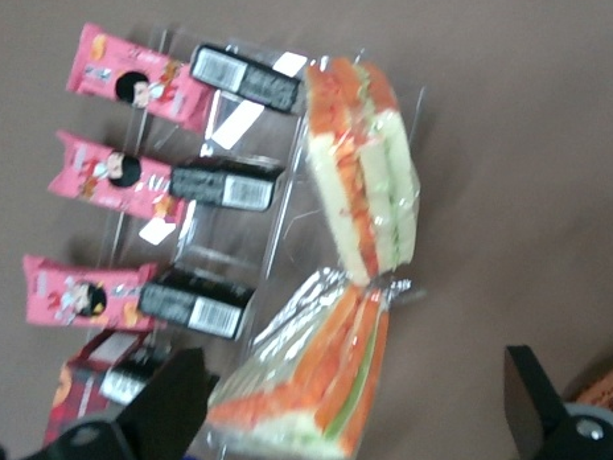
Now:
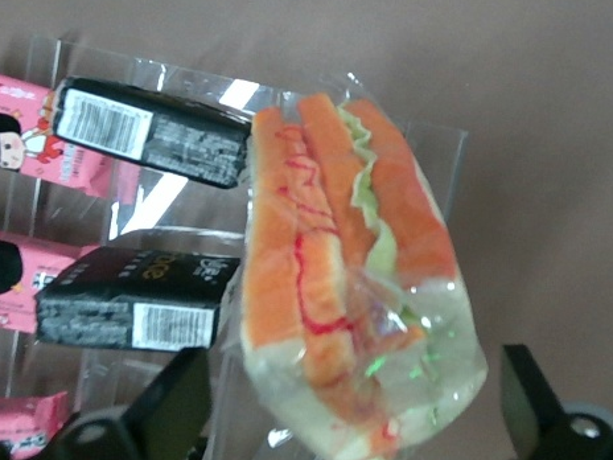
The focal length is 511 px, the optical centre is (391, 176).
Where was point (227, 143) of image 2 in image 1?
[287, 85]
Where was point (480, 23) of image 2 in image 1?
[454, 31]
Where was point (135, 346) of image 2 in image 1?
[224, 203]
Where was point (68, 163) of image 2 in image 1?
[175, 105]
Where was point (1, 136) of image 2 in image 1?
[136, 86]
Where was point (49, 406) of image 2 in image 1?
[147, 269]
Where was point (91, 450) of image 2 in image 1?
on the gripper
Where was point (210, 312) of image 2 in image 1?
[269, 187]
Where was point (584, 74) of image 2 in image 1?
[527, 71]
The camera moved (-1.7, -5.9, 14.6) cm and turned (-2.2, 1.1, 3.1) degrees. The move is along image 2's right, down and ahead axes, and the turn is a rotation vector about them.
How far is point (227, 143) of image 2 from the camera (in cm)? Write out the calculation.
Same point in image 1: (287, 85)
Lens distortion: small
Without the rotation = (287, 85) rotated by (2.2, -1.1, -3.1) degrees = (271, 70)
Parallax in y = 70 - 143 = -73 px
Pixels from centre = 70 - 176 = -106 px
Depth = (focal length * move down - pixels from centre * move ahead) / parallax = (511 * (-5.9) - (-106) * 14.6) / (-73) = (-3014.9 - (-1547.6)) / (-73) = -1467.3 / (-73) = 20.1 cm
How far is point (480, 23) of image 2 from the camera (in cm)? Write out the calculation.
Same point in image 1: (454, 31)
Lens distortion: small
Without the rotation = (454, 31) rotated by (2.2, -1.1, -3.1) degrees = (436, 7)
Parallax in x = 436 - 480 = -44 px
Pixels from centre = 436 - 391 = 45 px
Depth = (focal length * move right - pixels from centre * move ahead) / parallax = (511 * (-1.7) - 45 * 14.6) / (-44) = (-868.7 - 657) / (-44) = -1525.7 / (-44) = 34.7 cm
